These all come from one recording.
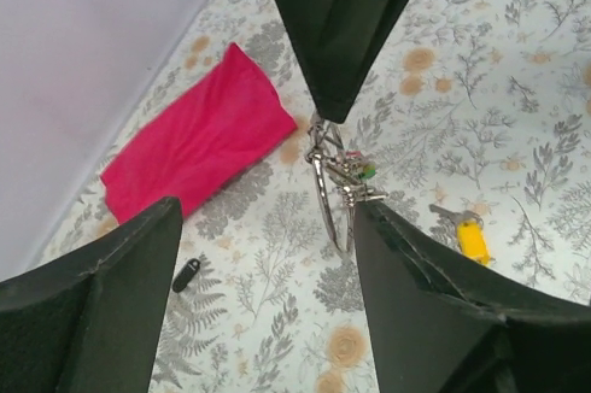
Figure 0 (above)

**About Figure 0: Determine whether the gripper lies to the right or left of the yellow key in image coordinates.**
left

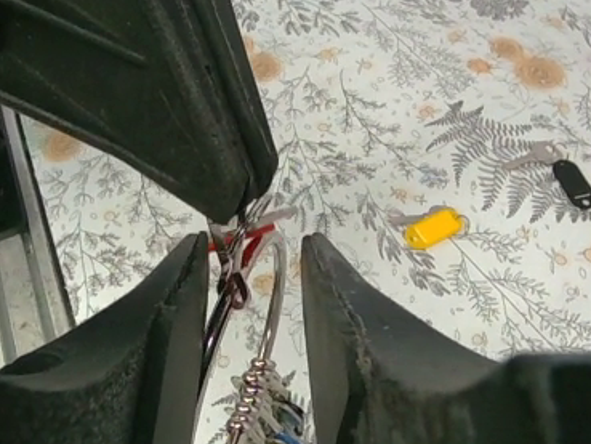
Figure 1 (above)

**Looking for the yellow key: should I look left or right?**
right

